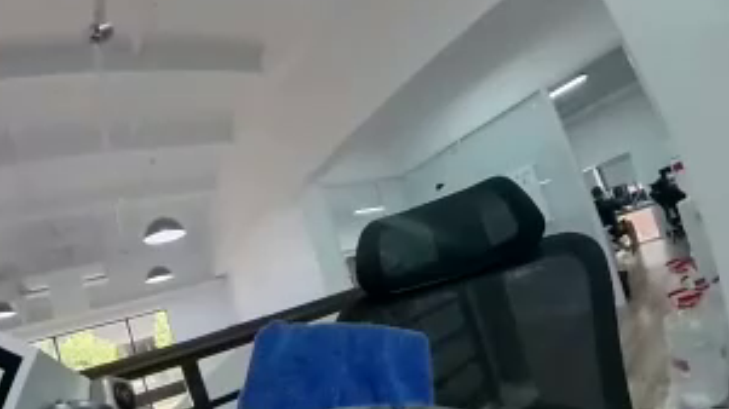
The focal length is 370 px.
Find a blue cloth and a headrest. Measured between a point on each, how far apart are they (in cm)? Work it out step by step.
Blue cloth: pixel (323, 369), depth ≈ 16.4 cm
Headrest: pixel (490, 226), depth ≈ 67.1 cm
Gap in the image plane ≈ 21.1 cm
Depth gap = 67.1 - 16.4 = 50.7 cm
Total distance = sqrt(gap in the image plane^2 + depth gap^2) = sqrt(21.1^2 + 50.7^2) = 54.9 cm
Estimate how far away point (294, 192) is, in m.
3.764
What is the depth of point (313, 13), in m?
2.899
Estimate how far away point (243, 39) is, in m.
3.345
